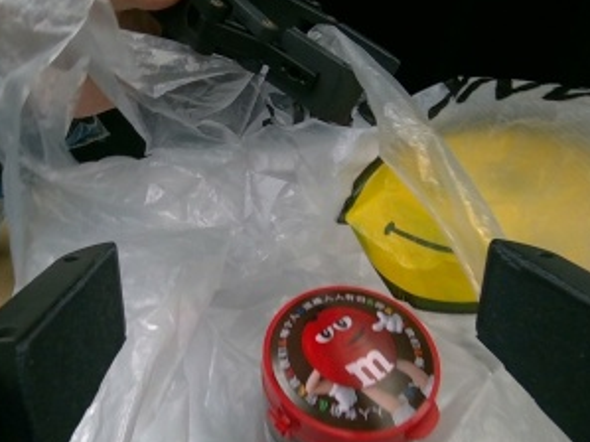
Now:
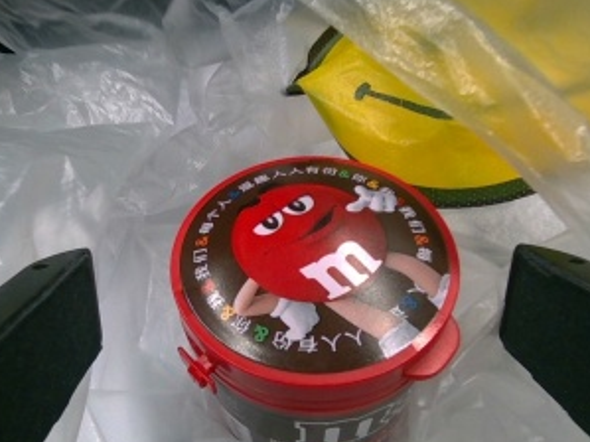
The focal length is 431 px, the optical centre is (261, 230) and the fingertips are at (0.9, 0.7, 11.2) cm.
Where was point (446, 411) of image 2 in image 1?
out of view
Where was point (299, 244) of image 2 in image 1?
[344, 350]
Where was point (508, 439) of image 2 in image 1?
out of view
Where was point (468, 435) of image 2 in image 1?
out of view
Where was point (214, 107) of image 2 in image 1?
[277, 212]
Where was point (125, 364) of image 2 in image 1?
[193, 416]
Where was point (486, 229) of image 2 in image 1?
[466, 330]
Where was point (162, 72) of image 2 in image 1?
[238, 173]
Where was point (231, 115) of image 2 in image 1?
[292, 222]
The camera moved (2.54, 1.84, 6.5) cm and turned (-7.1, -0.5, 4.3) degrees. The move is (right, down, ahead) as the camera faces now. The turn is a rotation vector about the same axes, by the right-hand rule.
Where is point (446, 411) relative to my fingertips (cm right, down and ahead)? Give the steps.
In image 1: out of view, so can't triangulate
Depth by eye ≈ 14.3 cm
Right of the camera = (x - centre x) · depth / focal length = (446 - 261) · 14.3 / 431 = 6.1 cm
Down from the camera = (y - centre y) · depth / focal length = (411 - 230) · 14.3 / 431 = 6.0 cm
From the fingertips = (right, down, depth) - fingertips = (6.1, 6.0, 14.3) - (0.9, 0.7, 11.2) = (5.2, 5.3, 3.1) cm
Would the fingertips close on that exact spot? no
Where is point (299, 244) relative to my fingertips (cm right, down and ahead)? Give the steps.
In image 1: (344, 350)
Lens distortion: small
Without the rotation = (344, 350) rotated by (7.1, 0.5, -4.3) degrees = (352, 288)
Shift in x = 352 - 299 = 53 px
Pixels from centre = 352 - 261 = 91 px
Depth = (focal length · move right - pixels from centre · move ahead) / shift = (431 · 2.54 - 91 · 6.5) / 53 = (1094.74 - 591.5) / 53 = 503.24 / 53 = 9.5 cm
Right of the camera = (x - centre x) · depth / focal length = (299 - 261) · 9.5 / 431 = 0.8 cm
Down from the camera = (y - centre y) · depth / focal length = (244 - 230) · 9.5 / 431 = 0.3 cm
From the fingertips = (right, down, depth) - fingertips = (0.8, 0.3, 9.5) - (0.9, 0.7, 11.2) = (-0.1, -0.4, -1.7) cm
Would the fingertips close on that exact spot? yes
